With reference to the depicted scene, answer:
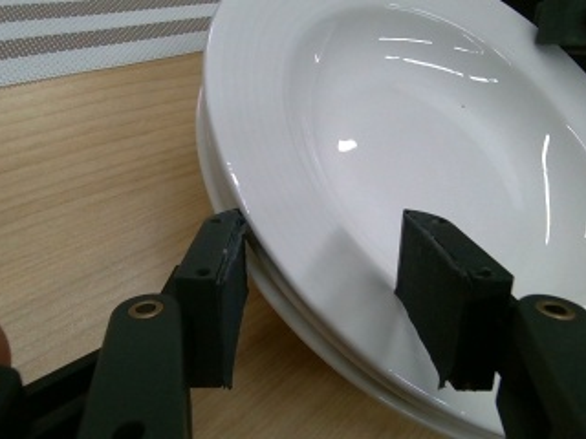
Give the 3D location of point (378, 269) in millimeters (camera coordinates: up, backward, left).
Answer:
(-13, -102, -22)

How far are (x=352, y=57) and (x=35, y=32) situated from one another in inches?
5.64

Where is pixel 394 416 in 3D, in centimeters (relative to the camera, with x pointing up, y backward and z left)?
(-6.9, -14.0, -3.6)

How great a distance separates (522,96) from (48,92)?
0.729ft

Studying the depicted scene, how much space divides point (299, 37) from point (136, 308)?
12.7cm

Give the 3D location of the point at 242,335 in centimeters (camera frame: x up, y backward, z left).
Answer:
(-4.0, -13.6, 1.7)

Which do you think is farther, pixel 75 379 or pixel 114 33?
pixel 114 33

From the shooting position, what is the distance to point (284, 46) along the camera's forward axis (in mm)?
146

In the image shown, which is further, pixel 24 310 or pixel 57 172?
pixel 57 172

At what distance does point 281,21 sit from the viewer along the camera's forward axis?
153 mm

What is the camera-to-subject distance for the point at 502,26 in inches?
8.10

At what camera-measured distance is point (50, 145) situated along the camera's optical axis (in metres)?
0.147

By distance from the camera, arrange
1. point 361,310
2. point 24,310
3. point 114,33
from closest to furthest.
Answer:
point 361,310 → point 24,310 → point 114,33

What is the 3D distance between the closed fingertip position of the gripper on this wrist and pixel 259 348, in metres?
0.049

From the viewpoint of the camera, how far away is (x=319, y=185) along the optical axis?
4.45 inches

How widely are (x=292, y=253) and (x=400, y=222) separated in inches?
3.17

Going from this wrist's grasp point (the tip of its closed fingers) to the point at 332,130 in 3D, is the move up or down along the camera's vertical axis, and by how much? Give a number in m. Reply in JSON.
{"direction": "up", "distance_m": 0.044}

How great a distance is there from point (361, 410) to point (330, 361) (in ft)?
0.175

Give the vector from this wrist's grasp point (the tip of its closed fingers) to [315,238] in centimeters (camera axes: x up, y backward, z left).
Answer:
(0.2, 1.3, 0.3)

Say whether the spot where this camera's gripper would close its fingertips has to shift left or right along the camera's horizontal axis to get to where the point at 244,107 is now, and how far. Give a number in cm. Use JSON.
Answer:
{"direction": "left", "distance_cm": 2.3}

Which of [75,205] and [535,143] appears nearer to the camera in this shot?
[75,205]

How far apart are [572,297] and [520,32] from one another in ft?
0.451

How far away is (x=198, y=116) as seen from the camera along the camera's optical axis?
0.120m

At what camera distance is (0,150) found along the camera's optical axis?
0.139 meters

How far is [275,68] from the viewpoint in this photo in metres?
0.134

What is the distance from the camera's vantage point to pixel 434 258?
8.0 centimetres

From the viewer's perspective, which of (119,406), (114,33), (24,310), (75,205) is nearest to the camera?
(119,406)
